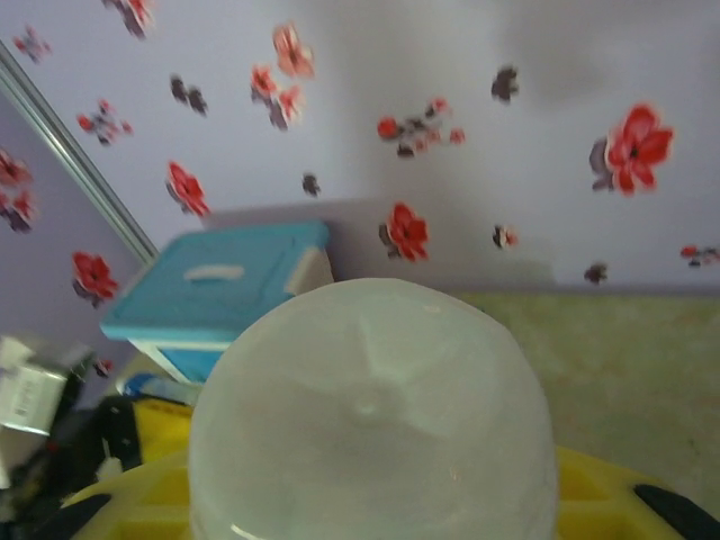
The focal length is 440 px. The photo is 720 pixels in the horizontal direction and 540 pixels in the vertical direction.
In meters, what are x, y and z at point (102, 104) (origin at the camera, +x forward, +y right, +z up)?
(0.747, -0.448, 0.287)

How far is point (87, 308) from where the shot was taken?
0.87m

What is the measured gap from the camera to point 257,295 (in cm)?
60.1

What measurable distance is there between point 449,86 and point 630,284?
0.40 metres

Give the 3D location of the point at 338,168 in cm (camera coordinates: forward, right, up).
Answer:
(68.1, -3.9, 15.9)

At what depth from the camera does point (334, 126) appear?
635 mm

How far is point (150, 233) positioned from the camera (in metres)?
0.95

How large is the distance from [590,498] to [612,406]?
552 mm

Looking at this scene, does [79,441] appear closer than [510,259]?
Yes

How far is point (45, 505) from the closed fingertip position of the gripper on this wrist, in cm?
25.4

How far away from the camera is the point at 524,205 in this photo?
62.1 cm

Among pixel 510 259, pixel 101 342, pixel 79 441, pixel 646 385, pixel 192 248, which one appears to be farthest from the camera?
pixel 101 342

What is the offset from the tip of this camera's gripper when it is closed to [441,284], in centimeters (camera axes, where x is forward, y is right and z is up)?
(68.1, 13.6, 1.3)

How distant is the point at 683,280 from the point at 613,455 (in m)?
0.29

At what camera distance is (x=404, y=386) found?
2.67 inches

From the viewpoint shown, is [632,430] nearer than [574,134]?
Yes

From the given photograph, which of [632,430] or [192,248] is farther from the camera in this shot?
[192,248]

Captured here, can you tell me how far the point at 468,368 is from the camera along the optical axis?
68 millimetres

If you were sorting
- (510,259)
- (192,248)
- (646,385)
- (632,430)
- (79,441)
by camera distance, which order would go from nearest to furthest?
(79,441)
(632,430)
(646,385)
(510,259)
(192,248)

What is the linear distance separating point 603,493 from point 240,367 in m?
0.06

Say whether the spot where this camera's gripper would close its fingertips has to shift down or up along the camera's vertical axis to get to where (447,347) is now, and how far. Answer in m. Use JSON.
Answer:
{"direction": "up", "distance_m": 0.024}

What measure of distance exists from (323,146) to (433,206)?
0.626ft

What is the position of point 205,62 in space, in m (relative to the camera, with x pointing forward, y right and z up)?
(0.633, -0.230, 0.304)

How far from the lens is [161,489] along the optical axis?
65 mm

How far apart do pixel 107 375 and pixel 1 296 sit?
255 mm

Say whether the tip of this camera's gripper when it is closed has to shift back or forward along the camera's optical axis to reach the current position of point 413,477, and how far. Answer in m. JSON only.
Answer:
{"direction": "back", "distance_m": 0.036}

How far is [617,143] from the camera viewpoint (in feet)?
1.73
